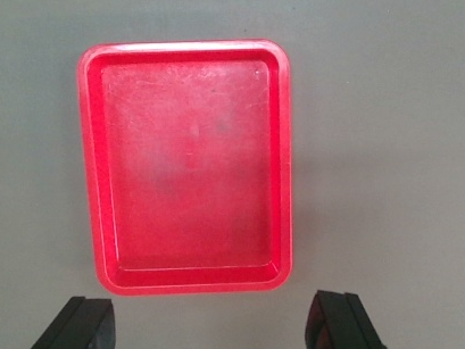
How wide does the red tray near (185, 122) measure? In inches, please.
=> About 10.4 in.
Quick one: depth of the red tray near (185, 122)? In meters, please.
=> About 0.585 m.
